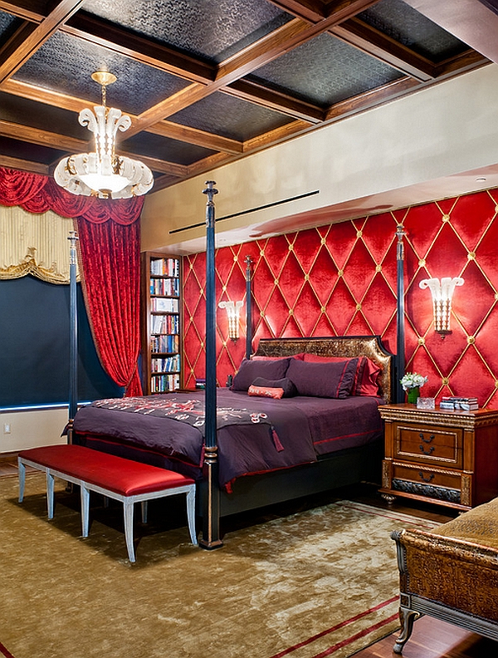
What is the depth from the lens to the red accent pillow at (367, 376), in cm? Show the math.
Opposite edges: (369, 358), (364, 396)
True size across the view ≈ 31.6 cm
Size in the image = √((369 − 364)² + (396 − 358)²) = 38 px
Focal length ≈ 590 px
Distance from the camera = focal length × true size / size in the image = 590 × 31.6 / 38 = 490.6 cm
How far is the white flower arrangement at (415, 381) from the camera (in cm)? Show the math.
Opposite edges: (400, 383), (427, 377)
True size across the view ≈ 20.3 cm
Size in the image = √((427 − 400)² + (383 − 377)²) = 28 px
Distance from the camera = focal length × true size / size in the image = 590 × 20.3 / 28 = 427.8 cm
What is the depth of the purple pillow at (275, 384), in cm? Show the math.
Opposite edges: (249, 388), (295, 388)
True size across the view ≈ 39.0 cm
Size in the image = 295 − 249 = 46 px
Distance from the camera = focal length × true size / size in the image = 590 × 39.0 / 46 = 500.2 cm
